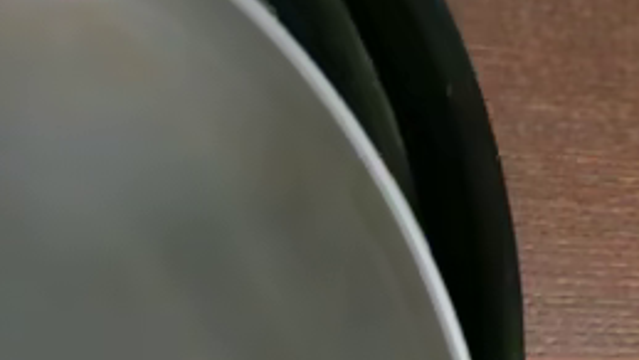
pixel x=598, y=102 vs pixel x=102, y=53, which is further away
pixel x=598, y=102
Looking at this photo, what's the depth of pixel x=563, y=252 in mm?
203
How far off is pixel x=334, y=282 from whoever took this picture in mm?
114
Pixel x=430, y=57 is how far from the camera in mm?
183
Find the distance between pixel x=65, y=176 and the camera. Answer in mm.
129
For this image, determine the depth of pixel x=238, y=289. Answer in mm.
121
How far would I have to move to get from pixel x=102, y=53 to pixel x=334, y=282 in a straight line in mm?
46
